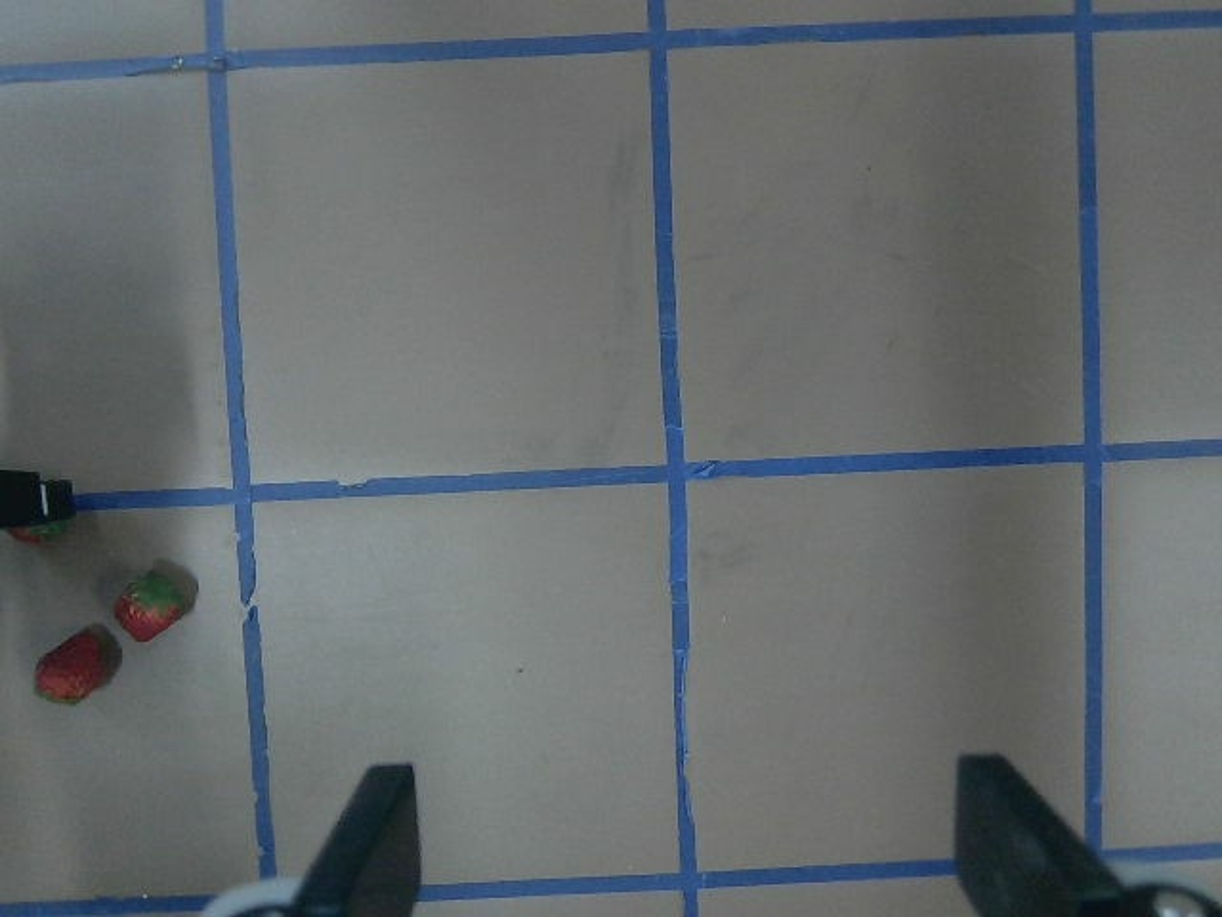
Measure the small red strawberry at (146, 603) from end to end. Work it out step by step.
Real size ~ 3.0 cm
Edge pixels: (128, 585), (169, 626)
Apparent size = sqrt((169 - 128)**2 + (626 - 585)**2) = 58 px
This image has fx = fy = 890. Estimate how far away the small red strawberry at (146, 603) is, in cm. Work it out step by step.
Depth = focal length * real size / apparent size = 890 * 3.0 / 58 = 46.0 cm
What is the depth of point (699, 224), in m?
0.489
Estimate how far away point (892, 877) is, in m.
0.515
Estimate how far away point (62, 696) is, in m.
0.474
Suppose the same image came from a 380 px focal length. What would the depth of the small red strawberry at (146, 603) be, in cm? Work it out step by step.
Depth = focal length * real size / apparent size = 380 * 3.0 / 58 = 19.7 cm
